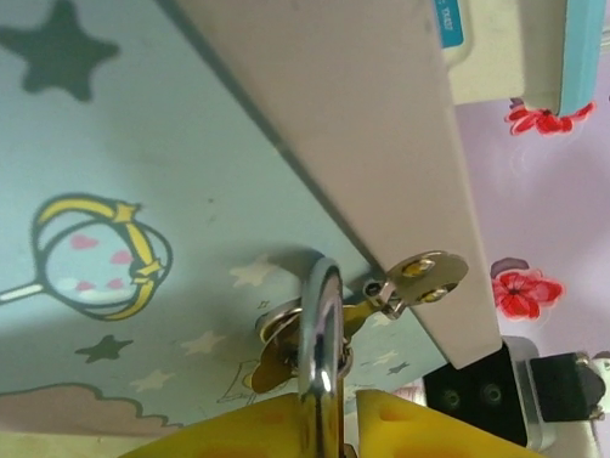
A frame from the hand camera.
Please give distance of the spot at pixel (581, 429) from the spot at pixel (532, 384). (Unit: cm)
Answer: Looks like 2.2 centimeters.
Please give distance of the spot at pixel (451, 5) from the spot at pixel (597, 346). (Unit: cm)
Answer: Looks like 51.6 centimeters.
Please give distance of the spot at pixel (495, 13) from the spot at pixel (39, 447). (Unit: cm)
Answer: Looks like 26.3 centimeters.
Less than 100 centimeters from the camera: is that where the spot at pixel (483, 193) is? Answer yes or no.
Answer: yes
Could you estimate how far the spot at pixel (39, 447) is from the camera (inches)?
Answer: The depth is 5.1 inches.
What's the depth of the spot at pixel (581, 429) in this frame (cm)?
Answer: It's 16.2 centimeters away.
